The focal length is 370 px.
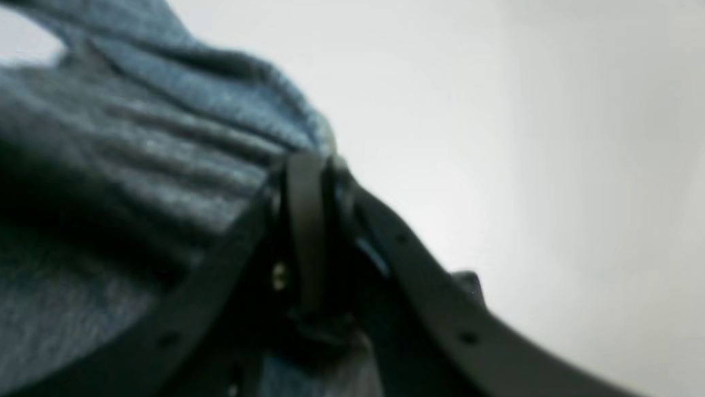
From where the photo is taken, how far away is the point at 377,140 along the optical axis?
0.195 meters

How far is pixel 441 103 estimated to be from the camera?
214 millimetres

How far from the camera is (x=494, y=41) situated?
0.243 meters

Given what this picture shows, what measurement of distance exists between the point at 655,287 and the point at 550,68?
13.4cm

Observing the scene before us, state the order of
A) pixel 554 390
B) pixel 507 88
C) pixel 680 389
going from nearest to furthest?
1. pixel 554 390
2. pixel 680 389
3. pixel 507 88

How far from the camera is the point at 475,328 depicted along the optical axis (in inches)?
2.36

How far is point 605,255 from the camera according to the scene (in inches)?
7.25

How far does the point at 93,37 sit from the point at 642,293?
0.295 meters

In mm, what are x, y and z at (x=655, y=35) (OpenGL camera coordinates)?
(193, 104, -256)

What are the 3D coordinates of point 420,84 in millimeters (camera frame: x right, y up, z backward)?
(38, 65, -219)

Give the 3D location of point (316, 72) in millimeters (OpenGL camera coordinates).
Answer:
(-21, 71, -211)

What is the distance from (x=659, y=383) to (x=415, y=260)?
158 millimetres

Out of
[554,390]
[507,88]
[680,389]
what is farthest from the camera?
[507,88]

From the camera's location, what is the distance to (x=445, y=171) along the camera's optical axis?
192mm

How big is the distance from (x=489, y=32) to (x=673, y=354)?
196 millimetres

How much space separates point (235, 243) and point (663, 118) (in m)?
0.253

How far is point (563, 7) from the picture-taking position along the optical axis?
10.35 inches

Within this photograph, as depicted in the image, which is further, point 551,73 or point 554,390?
point 551,73

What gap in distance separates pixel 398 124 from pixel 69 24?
182 mm

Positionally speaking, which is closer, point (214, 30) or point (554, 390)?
point (554, 390)

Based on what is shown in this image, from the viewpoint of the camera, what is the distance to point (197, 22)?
0.215 meters

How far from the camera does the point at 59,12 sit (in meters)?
0.187

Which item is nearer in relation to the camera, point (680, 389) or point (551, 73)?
point (680, 389)
